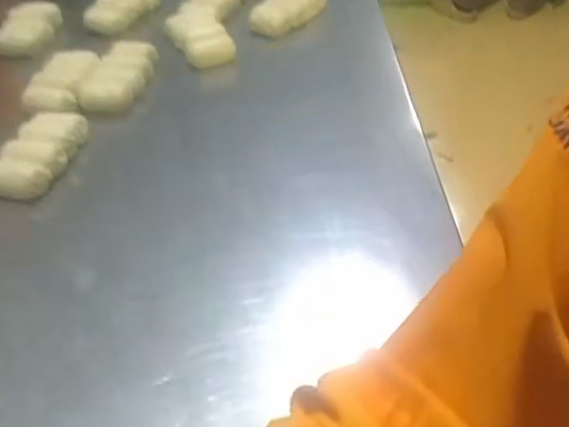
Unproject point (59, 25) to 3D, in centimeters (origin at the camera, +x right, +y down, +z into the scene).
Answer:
(-42.3, -35.4, 120.7)

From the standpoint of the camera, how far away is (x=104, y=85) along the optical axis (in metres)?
0.951

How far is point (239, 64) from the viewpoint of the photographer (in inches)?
44.28

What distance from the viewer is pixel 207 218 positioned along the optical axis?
2.467 feet

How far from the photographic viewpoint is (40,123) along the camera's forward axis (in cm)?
88.2

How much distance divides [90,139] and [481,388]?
74.1 centimetres

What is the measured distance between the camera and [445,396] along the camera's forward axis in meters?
0.247

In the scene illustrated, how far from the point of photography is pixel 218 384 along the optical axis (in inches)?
23.06

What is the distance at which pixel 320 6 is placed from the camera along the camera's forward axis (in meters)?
1.191

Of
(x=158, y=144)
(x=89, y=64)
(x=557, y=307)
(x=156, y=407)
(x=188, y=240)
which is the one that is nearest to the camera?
(x=557, y=307)

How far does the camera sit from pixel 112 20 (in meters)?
1.237

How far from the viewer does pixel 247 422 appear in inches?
21.79

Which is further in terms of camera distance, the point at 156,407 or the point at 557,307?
the point at 156,407

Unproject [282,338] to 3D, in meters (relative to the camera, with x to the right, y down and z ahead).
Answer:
(-0.002, 0.125, 0.637)

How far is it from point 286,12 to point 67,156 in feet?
1.560

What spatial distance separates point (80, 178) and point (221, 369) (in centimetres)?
36.8

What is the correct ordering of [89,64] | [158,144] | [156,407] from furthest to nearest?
[89,64], [158,144], [156,407]

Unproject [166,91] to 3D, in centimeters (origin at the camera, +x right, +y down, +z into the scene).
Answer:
(-20.0, -20.6, 108.3)

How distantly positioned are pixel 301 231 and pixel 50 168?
1.142ft

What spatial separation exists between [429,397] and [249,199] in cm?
54.1

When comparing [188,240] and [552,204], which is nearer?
[552,204]

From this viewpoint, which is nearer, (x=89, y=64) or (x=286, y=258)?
(x=286, y=258)

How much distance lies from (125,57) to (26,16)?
0.298m
